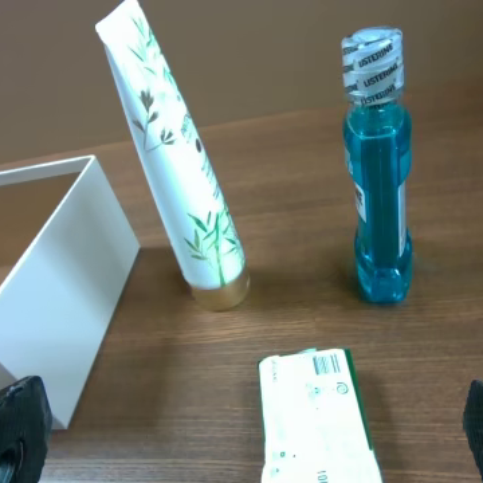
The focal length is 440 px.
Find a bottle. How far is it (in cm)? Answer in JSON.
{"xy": [377, 125], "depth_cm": 23.8}
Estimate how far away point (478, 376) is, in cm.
25.8
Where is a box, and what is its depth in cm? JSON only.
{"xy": [318, 448], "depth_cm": 21.5}
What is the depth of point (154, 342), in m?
0.33
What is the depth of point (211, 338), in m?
0.32
